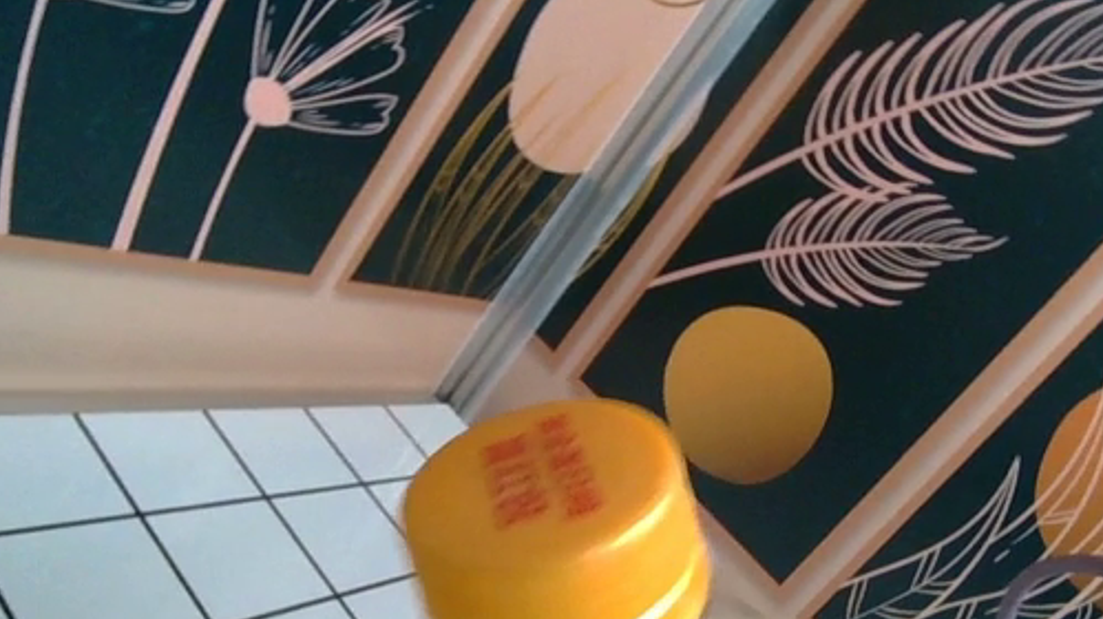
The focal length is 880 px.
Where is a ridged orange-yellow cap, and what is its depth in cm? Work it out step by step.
Location: (558, 549)
Opposite edges: (419, 586), (696, 517)
Apparent size = sqrt((696 - 419)**2 + (586 - 517)**2) = 285 px
Real size ~ 2.8 cm
Depth = focal length * real size / apparent size = 880 * 2.8 / 285 = 8.6 cm
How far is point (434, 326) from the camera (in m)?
0.91
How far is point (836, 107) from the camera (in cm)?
82.2
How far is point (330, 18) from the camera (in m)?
0.58
